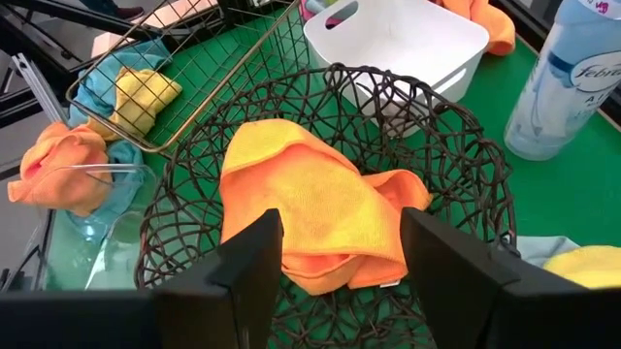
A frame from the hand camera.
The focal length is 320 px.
Operator: Distance of point <269, 307> from camera < 6 cm? Yes or no?
Robot: no
Operator: Guess how far point <345, 214> is from the lens. Report lengths in centimeters. Tell me briefly.
Robot: 29.2 cm from the camera.
Operator: Which has the larger depth value, point <20, 196> or point <327, 69>? Answer in a sentence.
Robot: Point <20, 196> is more distant.
